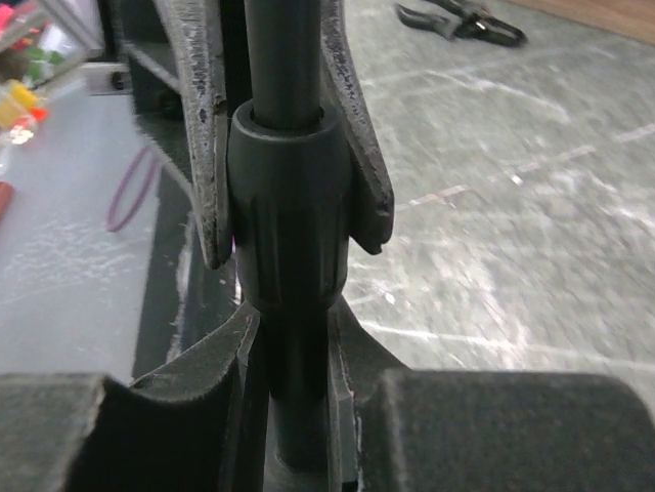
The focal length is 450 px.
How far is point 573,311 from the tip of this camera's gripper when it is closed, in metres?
0.23

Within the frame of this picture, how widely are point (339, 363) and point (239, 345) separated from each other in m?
0.02

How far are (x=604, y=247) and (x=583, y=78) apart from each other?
16.9cm

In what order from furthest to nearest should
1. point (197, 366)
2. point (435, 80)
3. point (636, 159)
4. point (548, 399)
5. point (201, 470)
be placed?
point (435, 80) > point (636, 159) > point (197, 366) > point (201, 470) > point (548, 399)

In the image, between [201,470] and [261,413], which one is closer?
[201,470]

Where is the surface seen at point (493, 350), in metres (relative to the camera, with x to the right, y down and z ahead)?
(0.114, 0.072, 0.308)

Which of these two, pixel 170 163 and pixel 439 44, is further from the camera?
pixel 439 44

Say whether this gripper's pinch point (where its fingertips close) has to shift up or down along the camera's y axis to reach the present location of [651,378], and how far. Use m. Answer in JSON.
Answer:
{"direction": "down", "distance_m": 0.061}

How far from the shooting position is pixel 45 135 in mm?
771

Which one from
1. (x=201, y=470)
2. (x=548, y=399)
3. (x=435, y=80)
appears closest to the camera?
(x=548, y=399)

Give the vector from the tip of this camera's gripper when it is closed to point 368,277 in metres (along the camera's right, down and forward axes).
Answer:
(0.044, 0.008, 0.226)

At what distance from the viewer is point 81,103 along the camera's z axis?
78.2 cm

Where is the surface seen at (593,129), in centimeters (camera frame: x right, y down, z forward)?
(21.6, -9.4, 36.3)

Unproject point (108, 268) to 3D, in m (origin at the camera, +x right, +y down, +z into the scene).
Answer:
(-0.256, 0.026, 0.512)

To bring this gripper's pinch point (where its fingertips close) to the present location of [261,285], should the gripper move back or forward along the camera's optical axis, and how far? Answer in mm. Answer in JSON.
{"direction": "back", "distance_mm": 55}

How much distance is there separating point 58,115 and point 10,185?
16.5cm

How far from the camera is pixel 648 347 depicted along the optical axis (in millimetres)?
274

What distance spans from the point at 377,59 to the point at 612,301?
360mm

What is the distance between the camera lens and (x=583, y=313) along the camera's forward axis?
298 mm

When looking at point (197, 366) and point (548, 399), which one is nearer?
point (548, 399)

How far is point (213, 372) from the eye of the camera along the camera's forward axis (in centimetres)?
7.8

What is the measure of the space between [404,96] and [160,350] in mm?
354

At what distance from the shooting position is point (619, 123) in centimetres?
35.7

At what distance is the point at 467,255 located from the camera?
35.0 cm

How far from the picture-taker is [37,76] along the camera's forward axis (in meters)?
0.94

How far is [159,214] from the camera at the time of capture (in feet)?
1.72
